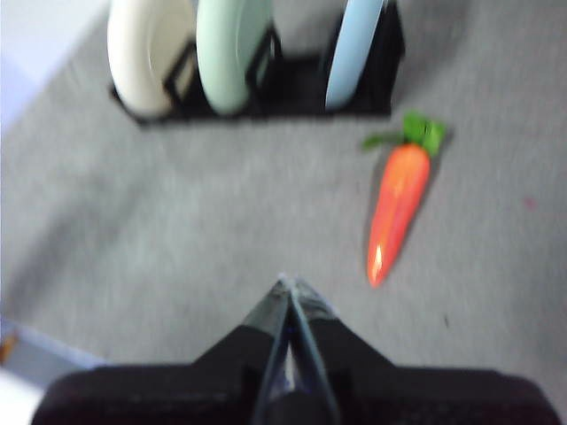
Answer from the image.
Question: Judging by the camera image, is 'the gripper is not to the left of the carrot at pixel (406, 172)' true or false?
Answer: false

Question: If the arm reached for the image centre instead of the carrot, which way would it be off from the carrot, left or right?
Answer: left

